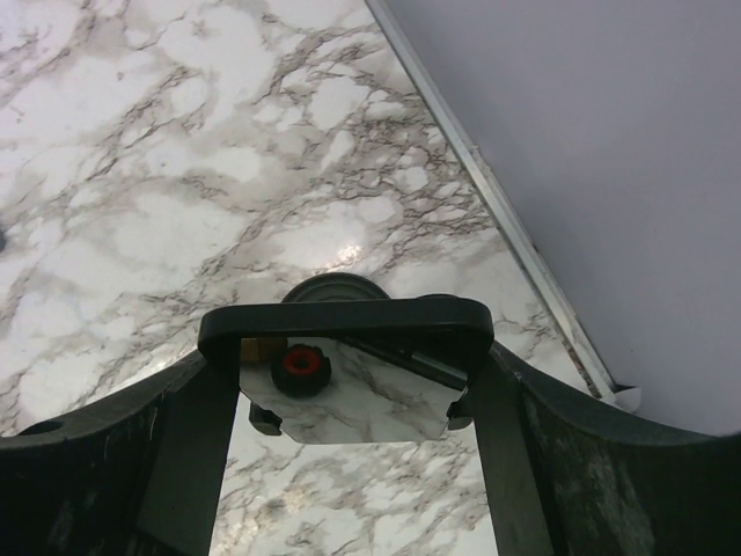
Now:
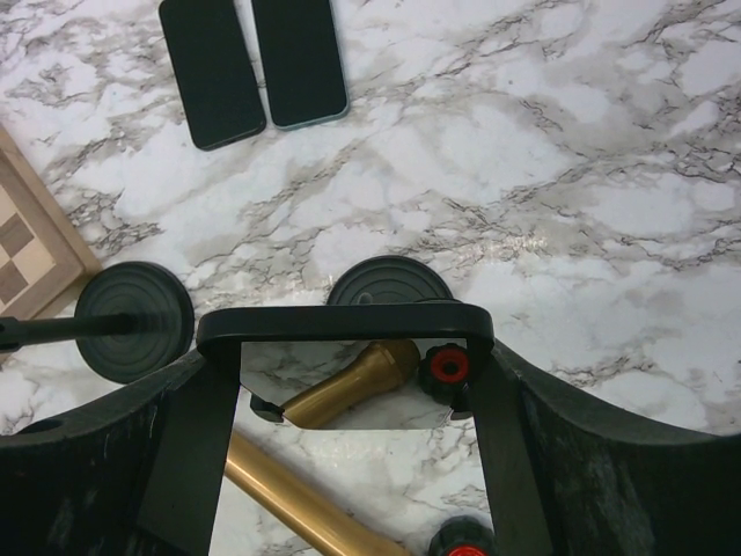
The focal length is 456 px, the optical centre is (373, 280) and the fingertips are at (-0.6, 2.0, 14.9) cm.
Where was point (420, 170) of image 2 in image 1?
[106, 277]
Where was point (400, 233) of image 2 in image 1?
[108, 346]
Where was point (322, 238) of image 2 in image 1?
[26, 382]
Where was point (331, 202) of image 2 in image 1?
[22, 342]
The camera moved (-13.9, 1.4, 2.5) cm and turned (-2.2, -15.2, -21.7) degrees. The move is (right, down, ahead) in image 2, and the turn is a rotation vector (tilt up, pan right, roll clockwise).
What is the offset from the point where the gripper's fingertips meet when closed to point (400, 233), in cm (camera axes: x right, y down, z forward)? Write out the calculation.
In image 1: (108, 346)
Lens distortion: small
Corrected for the turn = (108, 346) rotated by (2.2, 15.2, 21.7) degrees = (247, 252)
Disparity in x = 247 − 400 = -153 px
Pixels from centre = 247 − 373 = -126 px
Depth = (focal length × move right − pixels from centre × move ahead) ÷ disparity = (456 × (-13.9) − (-126) × 2.5) ÷ (-153) = (-6338.4 − (-315)) ÷ (-153) = -6023.4 ÷ (-153) = 39.4 cm
Right of the camera = (x − centre x) × depth ÷ focal length = (400 − 373) × 39.4 ÷ 456 = 2.3 cm
Down from the camera = (y − centre y) × depth ÷ focal length = (233 − 280) × 39.4 ÷ 456 = -4.1 cm
Offset = (right, down, depth) − fingertips = (2.3, -4.1, 39.4) − (-0.6, 2.0, 14.9) = (2.9, -6.1, 24.5) cm
If I closed now, would that point be between the fingertips? no
